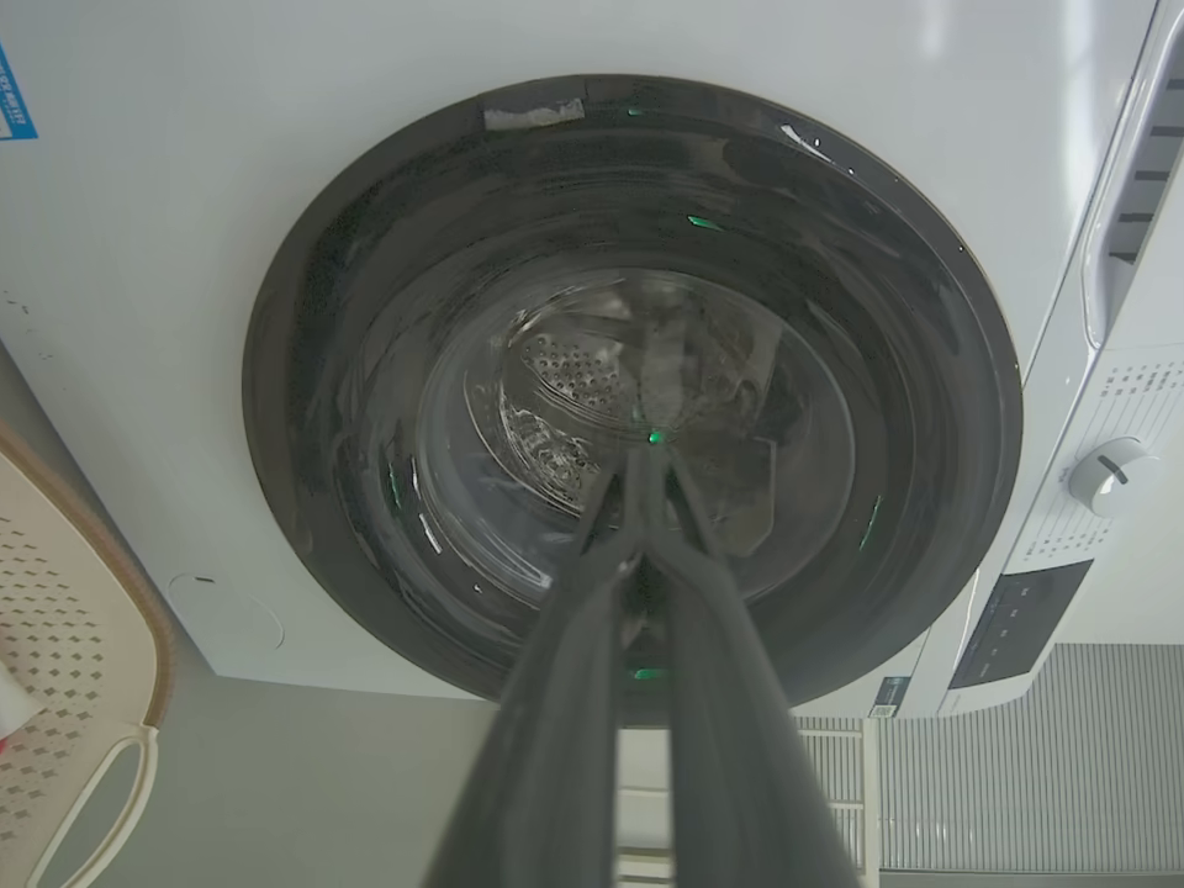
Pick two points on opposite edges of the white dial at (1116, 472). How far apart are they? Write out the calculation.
Real span ~ 5.6 cm
Opposite edges: (1086, 506), (1141, 446)
Span in pixels = sqrt((1141 - 1086)**2 + (506 - 446)**2) = 81 px
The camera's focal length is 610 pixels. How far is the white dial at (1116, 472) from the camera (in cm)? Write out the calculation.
Distance from the camera = focal length * real span / span in pixels = 610 * 5.6 / 81 = 42.2 cm
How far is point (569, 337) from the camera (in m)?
0.42
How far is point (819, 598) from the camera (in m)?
0.46
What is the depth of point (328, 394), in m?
0.38
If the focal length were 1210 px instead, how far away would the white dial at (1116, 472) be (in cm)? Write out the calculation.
Distance from the camera = focal length * real span / span in pixels = 1210 * 5.6 / 81 = 83.7 cm
